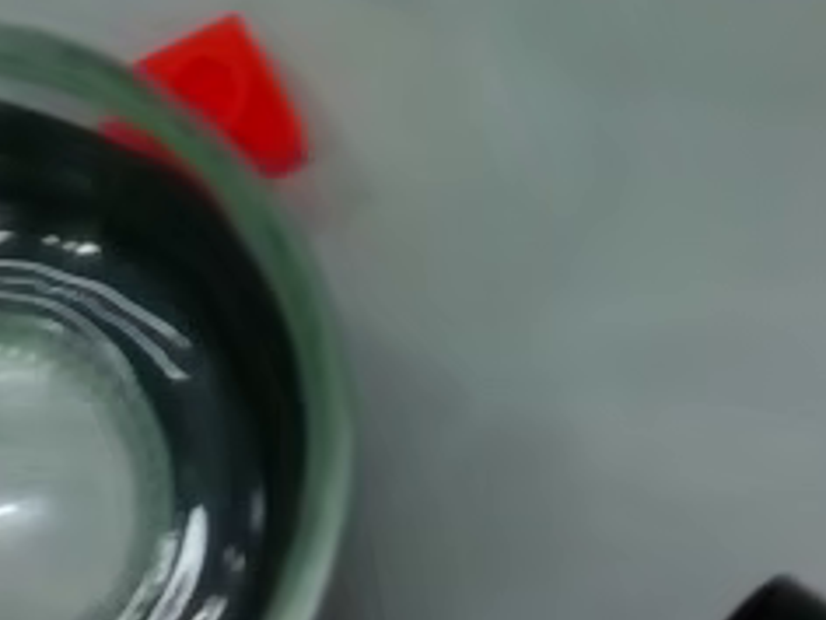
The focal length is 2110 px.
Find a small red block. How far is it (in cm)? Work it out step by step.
Pixel: (215, 68)
Edges: (187, 40), (306, 159)
Size in the image = √((306 - 187)² + (159 - 40)²) = 168 px
Actual size ≈ 1.8 cm
Depth = focal length × actual size / size in the image = 2110 × 1.8 / 168 = 22.6 cm
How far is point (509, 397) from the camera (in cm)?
22.3
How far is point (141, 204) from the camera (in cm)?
20.4
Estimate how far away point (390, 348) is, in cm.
22.5
